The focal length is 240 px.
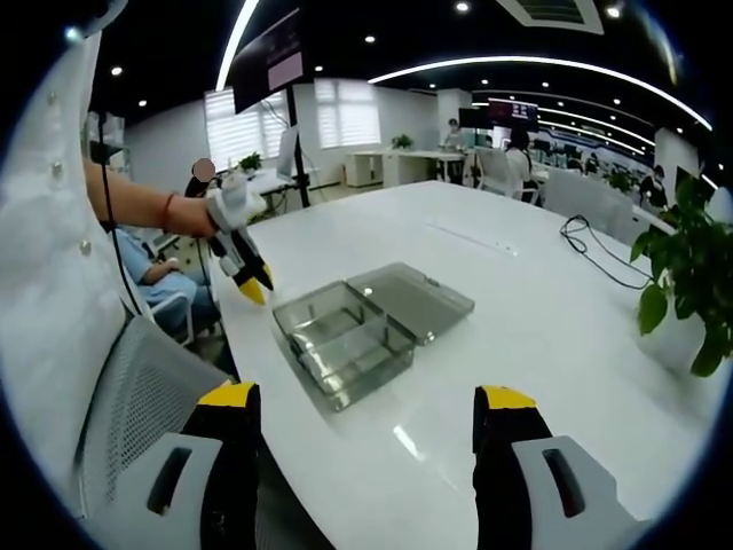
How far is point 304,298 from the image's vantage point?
1.101 feet

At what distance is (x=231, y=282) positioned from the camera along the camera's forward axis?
0.47 m

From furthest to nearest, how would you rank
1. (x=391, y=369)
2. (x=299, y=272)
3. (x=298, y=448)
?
(x=299, y=272), (x=391, y=369), (x=298, y=448)

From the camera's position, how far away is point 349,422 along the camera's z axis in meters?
0.22

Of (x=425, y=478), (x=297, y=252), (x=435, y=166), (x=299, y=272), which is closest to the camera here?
(x=425, y=478)

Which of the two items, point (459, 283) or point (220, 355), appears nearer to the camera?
point (459, 283)

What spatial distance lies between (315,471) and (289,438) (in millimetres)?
47

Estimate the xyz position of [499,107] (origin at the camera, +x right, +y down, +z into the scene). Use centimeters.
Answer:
(144.9, -188.9, 183.9)

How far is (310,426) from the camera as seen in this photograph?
21.6 cm

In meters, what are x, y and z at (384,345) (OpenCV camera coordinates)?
(0.022, 0.084, 0.307)

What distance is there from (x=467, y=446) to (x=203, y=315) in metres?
1.07

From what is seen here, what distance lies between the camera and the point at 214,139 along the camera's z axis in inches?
133.60

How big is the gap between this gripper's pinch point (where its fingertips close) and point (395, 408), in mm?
131

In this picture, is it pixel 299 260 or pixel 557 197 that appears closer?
pixel 299 260

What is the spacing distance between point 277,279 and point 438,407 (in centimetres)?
38.3

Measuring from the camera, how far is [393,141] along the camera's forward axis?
3.98m

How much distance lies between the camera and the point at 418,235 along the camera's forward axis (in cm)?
60.6

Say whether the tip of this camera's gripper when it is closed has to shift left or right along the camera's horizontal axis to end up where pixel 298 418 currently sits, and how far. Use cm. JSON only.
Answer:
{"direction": "left", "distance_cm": 7.8}

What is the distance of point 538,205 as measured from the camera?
1.72m

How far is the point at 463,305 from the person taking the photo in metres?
0.33

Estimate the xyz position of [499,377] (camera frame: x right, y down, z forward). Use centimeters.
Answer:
(16.0, 11.7, 24.4)

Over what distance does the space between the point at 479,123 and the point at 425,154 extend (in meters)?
1.07

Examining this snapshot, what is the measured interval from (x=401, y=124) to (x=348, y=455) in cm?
660.6

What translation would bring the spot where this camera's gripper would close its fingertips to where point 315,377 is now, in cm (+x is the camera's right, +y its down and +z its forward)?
(-5.4, 3.3, 9.5)

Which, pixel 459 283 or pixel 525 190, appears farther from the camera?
pixel 525 190

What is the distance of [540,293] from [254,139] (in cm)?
512.5

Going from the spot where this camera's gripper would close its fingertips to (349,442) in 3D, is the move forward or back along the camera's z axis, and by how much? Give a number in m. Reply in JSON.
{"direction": "forward", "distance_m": 0.075}
